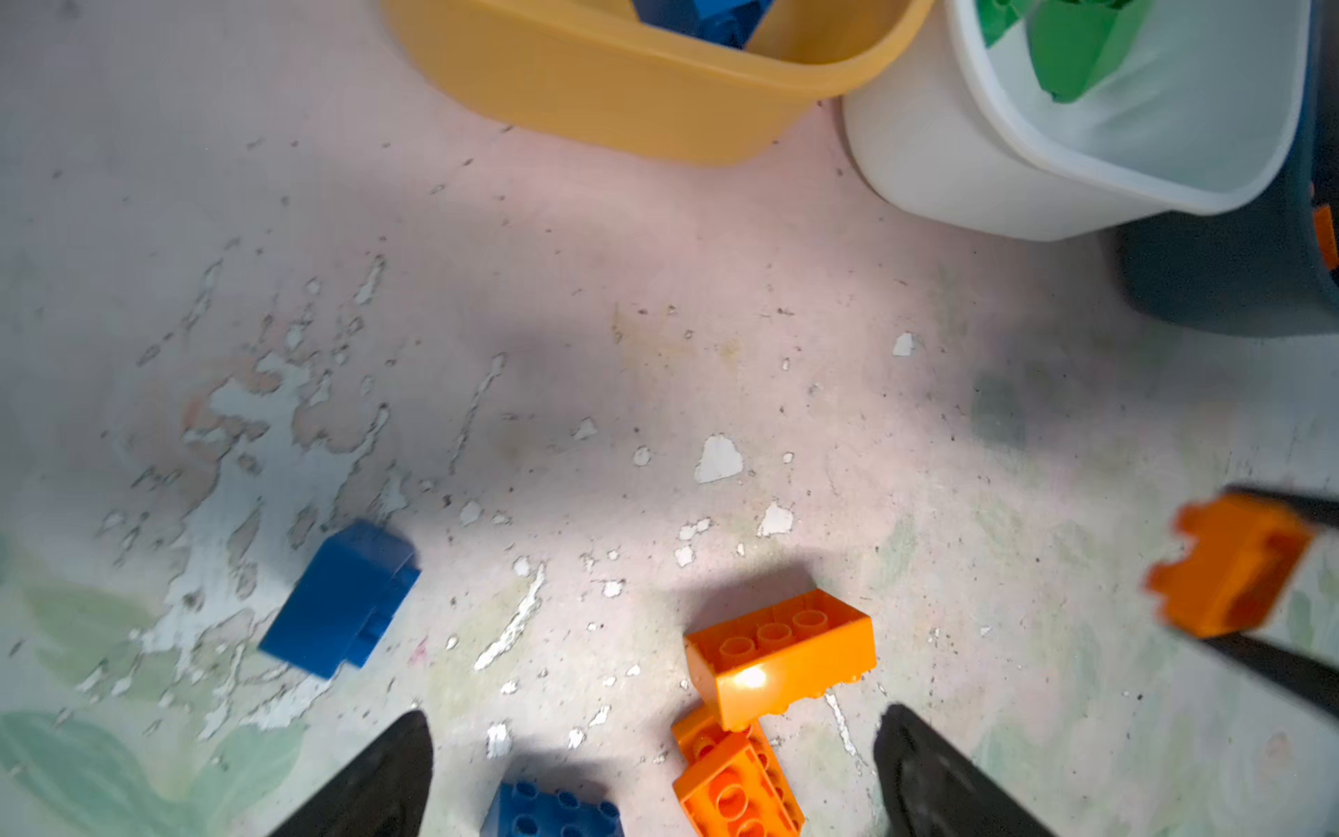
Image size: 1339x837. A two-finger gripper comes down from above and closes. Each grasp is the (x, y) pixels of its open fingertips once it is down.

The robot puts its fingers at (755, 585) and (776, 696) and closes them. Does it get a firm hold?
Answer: Yes

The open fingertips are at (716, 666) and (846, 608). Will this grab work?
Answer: No

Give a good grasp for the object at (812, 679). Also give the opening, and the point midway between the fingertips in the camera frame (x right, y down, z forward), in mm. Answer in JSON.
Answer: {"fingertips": [[755, 559], [787, 717]], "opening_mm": 64, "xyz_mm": [48, 70, 189]}

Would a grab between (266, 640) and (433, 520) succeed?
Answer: Yes

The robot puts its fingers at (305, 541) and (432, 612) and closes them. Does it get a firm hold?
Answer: Yes

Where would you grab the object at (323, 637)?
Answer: [[290, 549], [434, 623]]

